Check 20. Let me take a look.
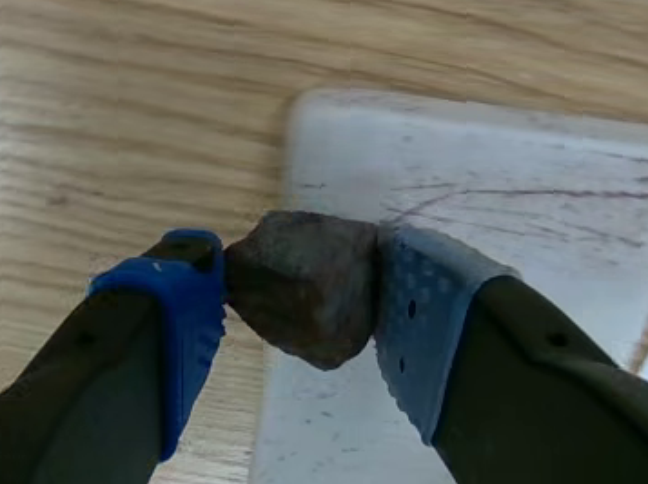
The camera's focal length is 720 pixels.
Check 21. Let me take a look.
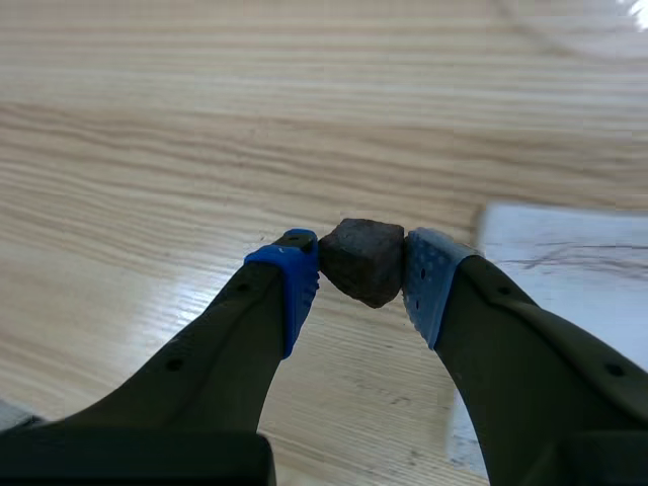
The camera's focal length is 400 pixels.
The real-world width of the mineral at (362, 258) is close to 0.03 m.
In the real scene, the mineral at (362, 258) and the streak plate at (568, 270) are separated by 0.06 m, point to point.
